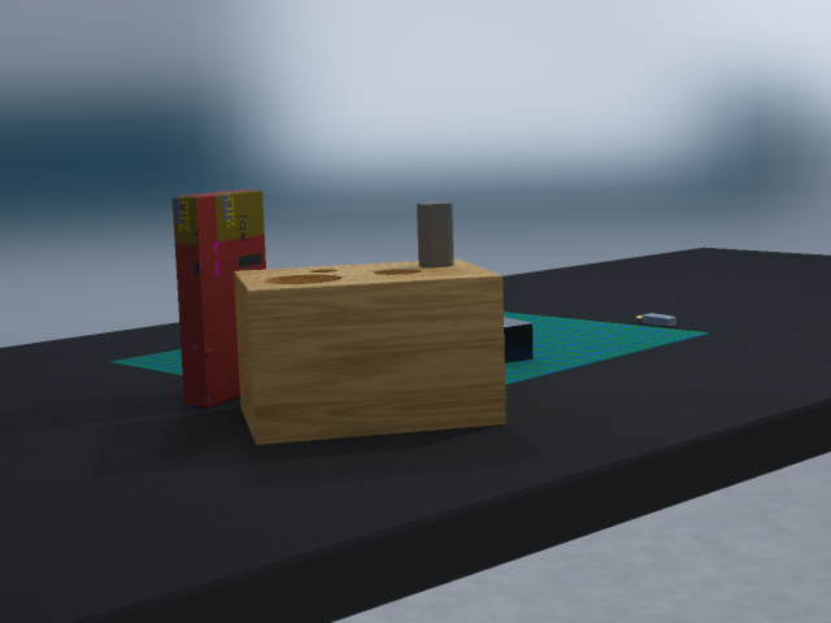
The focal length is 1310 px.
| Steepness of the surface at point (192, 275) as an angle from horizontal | 90° |
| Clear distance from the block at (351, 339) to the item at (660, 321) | 25.6 centimetres |
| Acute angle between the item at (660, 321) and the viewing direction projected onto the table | 37° |
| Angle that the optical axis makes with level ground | 8° |
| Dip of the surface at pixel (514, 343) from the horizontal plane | 90° |
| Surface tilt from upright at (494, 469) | 90° |
